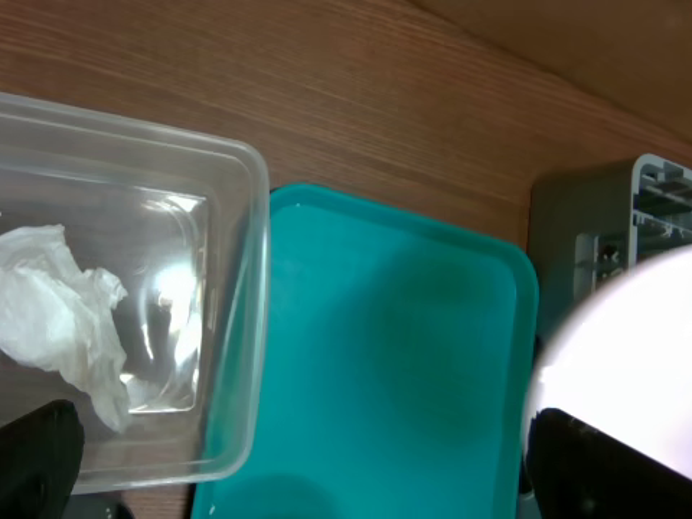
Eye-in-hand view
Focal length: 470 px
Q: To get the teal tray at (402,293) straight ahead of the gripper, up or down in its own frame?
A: Down
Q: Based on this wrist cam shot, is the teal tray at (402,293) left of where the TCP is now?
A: No
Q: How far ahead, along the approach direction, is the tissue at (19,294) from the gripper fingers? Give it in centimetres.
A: Approx. 15.2 centimetres
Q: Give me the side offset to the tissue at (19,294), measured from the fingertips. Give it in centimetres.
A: 15.9 centimetres to the left
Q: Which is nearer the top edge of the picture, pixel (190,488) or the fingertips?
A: The fingertips
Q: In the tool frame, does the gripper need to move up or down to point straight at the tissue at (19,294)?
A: Down
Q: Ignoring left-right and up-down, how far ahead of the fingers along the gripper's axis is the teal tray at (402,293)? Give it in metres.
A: Approx. 0.294 metres
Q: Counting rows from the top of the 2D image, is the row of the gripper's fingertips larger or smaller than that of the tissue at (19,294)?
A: Larger
